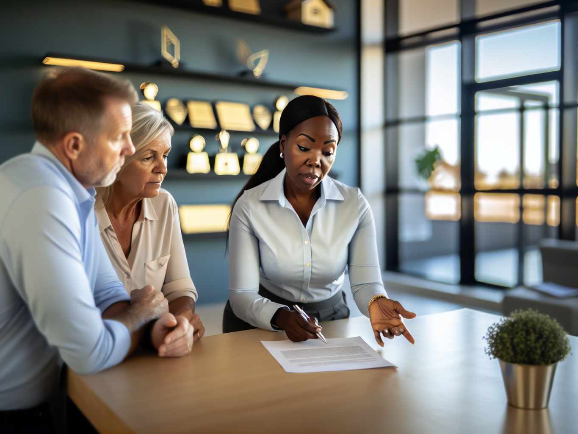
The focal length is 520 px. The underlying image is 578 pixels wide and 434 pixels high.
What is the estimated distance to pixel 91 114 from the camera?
1121 mm

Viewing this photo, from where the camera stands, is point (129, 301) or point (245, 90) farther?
point (245, 90)

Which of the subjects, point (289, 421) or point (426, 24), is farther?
point (426, 24)

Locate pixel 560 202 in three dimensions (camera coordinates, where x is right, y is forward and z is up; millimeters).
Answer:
(2515, 4653, 135)

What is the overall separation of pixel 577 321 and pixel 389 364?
265 centimetres

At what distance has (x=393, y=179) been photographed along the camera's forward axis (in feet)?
20.5

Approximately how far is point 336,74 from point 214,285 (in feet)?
8.89

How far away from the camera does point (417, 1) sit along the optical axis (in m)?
5.94

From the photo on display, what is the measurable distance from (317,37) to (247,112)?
134cm

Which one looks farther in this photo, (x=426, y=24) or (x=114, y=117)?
(x=426, y=24)

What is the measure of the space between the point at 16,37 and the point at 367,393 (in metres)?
4.20

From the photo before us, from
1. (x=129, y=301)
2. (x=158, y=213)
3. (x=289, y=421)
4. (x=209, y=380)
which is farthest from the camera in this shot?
(x=158, y=213)

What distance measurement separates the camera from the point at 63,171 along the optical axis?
114cm

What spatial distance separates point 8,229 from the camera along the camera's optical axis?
102 centimetres

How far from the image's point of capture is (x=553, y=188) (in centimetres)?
471

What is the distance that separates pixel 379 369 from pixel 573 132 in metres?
4.31

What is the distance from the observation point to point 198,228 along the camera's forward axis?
4874 mm

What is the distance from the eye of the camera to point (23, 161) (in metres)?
1.09

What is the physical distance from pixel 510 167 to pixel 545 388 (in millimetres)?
4604

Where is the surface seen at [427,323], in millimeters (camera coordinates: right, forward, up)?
(433, 1586, -331)

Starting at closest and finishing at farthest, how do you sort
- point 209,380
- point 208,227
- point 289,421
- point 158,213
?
point 289,421
point 209,380
point 158,213
point 208,227

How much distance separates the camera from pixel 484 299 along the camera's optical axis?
4.87 metres

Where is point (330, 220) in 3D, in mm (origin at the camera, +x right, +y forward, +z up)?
(154, 1883, -13)
